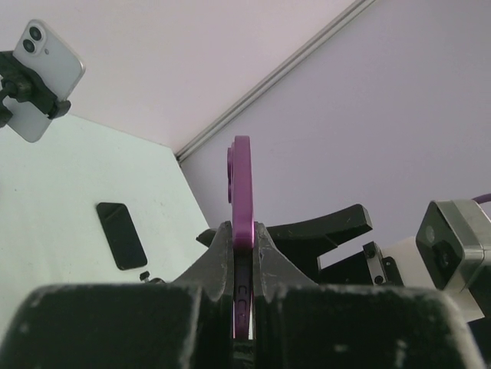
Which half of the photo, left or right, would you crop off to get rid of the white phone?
left
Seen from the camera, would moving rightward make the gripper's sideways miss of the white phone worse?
yes
